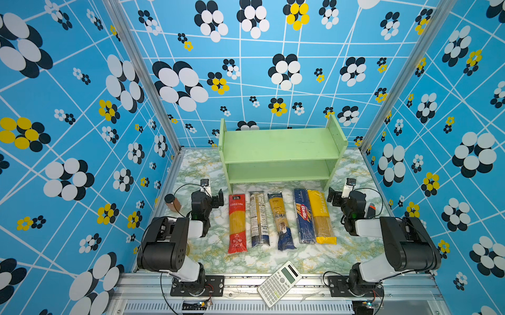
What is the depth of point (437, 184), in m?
0.750
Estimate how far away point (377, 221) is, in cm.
57.4
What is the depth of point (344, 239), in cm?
86.3
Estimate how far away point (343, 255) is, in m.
0.826
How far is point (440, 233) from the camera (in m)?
0.737
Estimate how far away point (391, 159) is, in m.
1.010
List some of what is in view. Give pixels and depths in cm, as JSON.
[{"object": "clear grey spaghetti bag", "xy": [259, 229], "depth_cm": 86.4}, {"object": "green wooden shelf", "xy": [248, 156], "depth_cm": 80.1}, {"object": "yellow blue spaghetti bag", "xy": [285, 240], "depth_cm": 82.6}]
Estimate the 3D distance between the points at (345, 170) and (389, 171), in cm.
21.3
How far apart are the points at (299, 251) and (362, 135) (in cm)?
80.2
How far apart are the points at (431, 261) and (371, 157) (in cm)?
84.6
